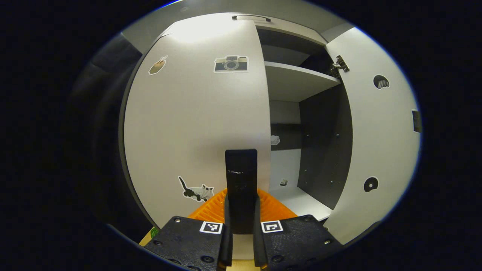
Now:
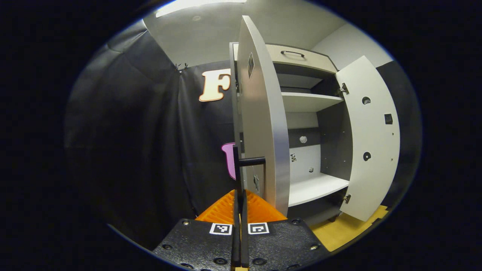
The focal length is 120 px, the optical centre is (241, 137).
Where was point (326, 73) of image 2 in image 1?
[313, 45]
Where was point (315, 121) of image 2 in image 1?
[296, 115]
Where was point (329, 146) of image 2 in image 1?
[313, 154]
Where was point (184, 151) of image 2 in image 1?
hidden
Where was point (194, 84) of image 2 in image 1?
hidden
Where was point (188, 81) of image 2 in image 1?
hidden
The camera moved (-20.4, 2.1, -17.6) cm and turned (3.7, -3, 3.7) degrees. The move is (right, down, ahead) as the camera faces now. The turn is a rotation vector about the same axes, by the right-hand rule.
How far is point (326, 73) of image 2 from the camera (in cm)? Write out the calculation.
Same point in image 1: (313, 45)
Lens distortion: too large to triangulate
Estimated depth: about 39.5 cm
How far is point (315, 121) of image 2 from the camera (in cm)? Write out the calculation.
Same point in image 1: (296, 115)
Lens distortion: too large to triangulate
Estimated depth: about 63.6 cm
